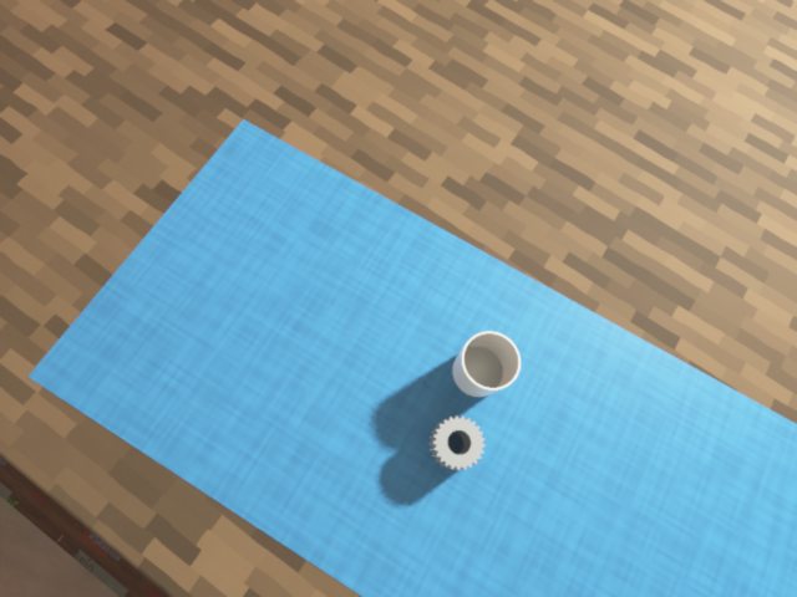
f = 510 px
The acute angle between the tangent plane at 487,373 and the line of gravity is 90 degrees.
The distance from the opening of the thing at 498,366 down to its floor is 3 centimeters.
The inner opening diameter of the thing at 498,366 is 3 centimeters.
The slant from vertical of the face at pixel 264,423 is 90 degrees.
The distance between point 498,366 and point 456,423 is 5 centimeters.
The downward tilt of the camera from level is 72 degrees.
